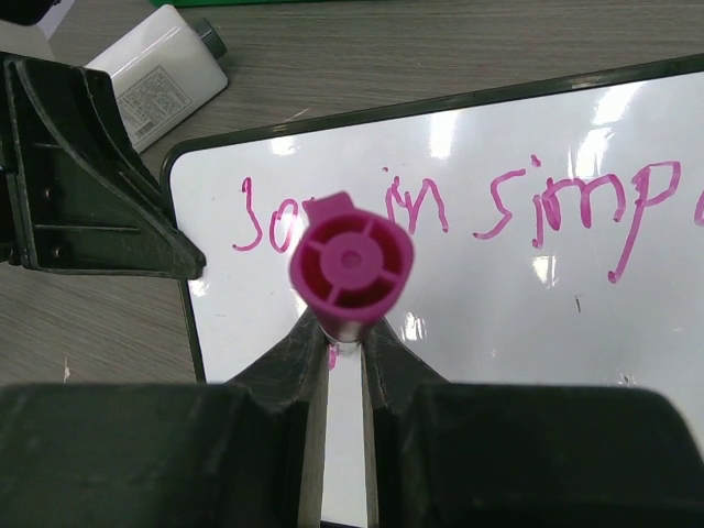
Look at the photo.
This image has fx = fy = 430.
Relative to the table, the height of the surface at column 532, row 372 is 3.2 inches.
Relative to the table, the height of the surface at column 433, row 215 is 4.6 inches.
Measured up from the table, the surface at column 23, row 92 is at 7.0 inches.
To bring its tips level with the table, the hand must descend 5.4 inches.
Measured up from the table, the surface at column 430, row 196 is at 4.8 inches.
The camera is 10.9 inches above the table.
